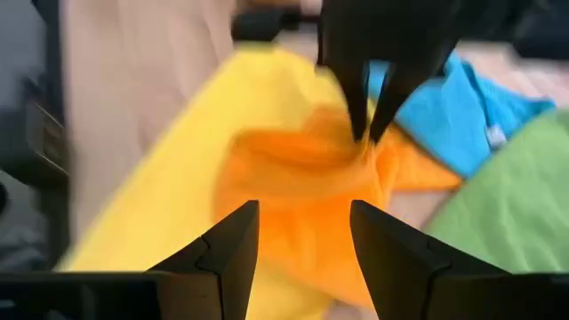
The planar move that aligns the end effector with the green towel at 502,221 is 8.2 inches right and 4.0 inches down.
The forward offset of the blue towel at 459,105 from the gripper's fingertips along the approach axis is 9.4 inches.
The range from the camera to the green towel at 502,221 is 11.3 inches.
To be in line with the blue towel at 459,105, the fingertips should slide 7.5 inches right.
